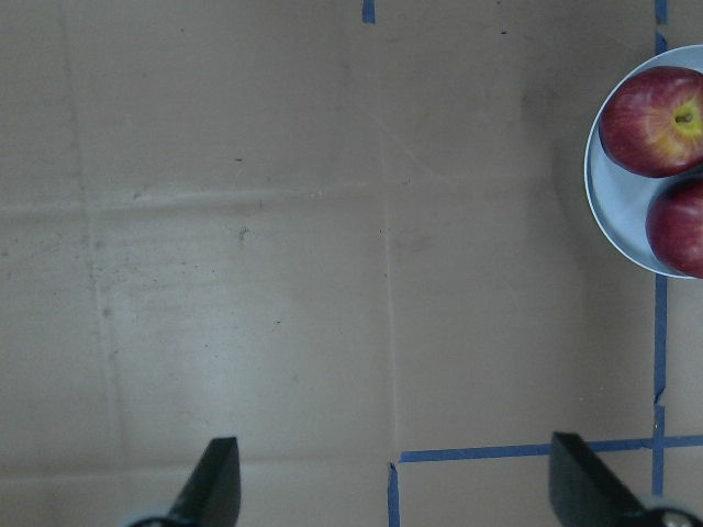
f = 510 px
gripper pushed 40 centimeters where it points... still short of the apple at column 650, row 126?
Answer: No
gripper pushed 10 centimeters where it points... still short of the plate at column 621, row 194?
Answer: Yes
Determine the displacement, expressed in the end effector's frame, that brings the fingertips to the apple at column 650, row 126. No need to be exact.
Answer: You'd move 19 centimeters to the right, 13 centimeters up and 21 centimeters forward.
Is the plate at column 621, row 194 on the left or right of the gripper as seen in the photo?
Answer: The answer is right.
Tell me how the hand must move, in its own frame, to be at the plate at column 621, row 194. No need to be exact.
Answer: The fingertips will meet the plate at column 621, row 194 after a gripper-frame move of 21 centimeters to the right, 8 centimeters up and 27 centimeters forward.
